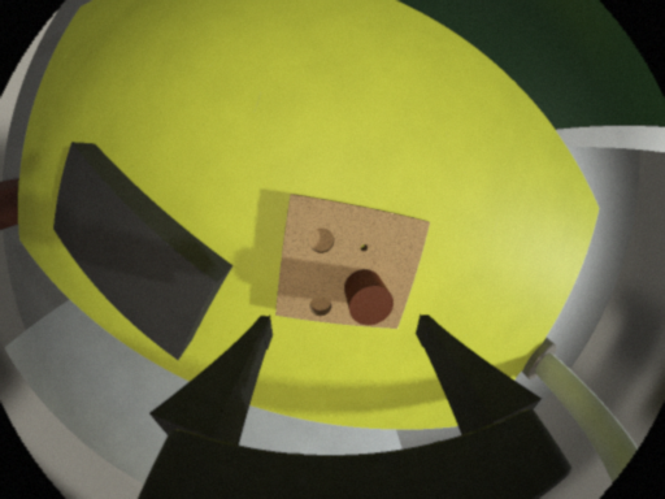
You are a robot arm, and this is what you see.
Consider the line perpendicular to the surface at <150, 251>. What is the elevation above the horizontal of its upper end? 90 degrees
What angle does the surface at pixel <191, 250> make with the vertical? 0 degrees
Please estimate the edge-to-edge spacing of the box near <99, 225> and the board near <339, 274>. 2 inches
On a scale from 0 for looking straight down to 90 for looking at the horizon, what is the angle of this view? 16 degrees
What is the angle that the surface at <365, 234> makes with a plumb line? 90 degrees
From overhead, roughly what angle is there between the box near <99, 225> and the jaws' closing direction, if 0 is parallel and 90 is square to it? 37 degrees
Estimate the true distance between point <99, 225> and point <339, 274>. 9 inches
